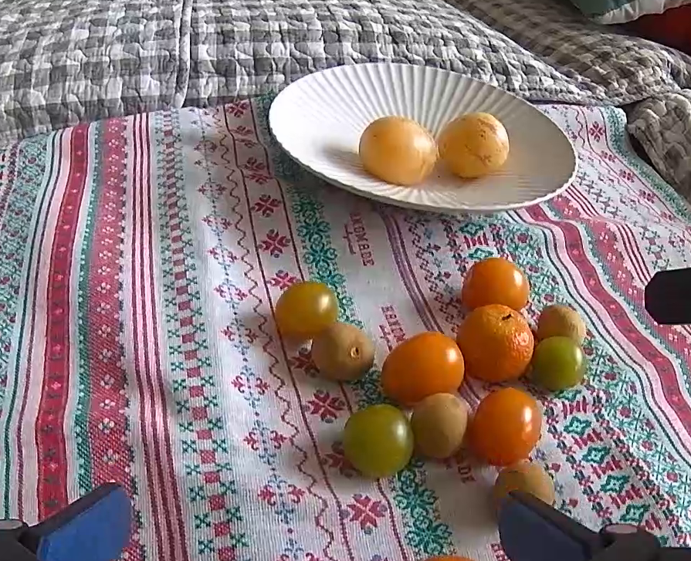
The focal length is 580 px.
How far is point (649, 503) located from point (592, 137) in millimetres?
355

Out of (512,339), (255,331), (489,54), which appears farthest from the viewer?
(489,54)

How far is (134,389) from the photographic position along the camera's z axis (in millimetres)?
246

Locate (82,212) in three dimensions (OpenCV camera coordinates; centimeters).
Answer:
(-16.7, -4.7, 34.0)

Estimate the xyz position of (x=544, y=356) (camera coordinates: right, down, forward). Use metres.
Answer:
(0.097, 0.035, 0.266)

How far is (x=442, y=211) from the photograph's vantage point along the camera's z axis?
313 mm

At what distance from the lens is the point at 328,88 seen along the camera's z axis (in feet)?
1.425

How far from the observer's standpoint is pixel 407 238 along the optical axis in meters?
0.337

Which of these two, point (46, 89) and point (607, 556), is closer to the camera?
point (607, 556)

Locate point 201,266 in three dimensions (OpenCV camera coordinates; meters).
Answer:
(-0.077, -0.008, 0.304)

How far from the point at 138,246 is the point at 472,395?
0.202m

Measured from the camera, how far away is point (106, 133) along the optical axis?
0.401 metres

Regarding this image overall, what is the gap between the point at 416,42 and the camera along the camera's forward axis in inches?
19.52

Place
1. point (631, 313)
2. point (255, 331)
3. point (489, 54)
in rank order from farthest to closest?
1. point (489, 54)
2. point (631, 313)
3. point (255, 331)

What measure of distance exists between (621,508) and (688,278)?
4.67 inches

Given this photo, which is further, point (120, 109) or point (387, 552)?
point (120, 109)

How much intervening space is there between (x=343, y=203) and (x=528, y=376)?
15.0 centimetres

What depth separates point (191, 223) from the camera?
331 mm

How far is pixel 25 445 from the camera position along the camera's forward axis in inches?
8.49

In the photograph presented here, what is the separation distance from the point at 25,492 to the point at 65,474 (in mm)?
20

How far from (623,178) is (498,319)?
0.267 metres

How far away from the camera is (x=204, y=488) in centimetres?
21.0
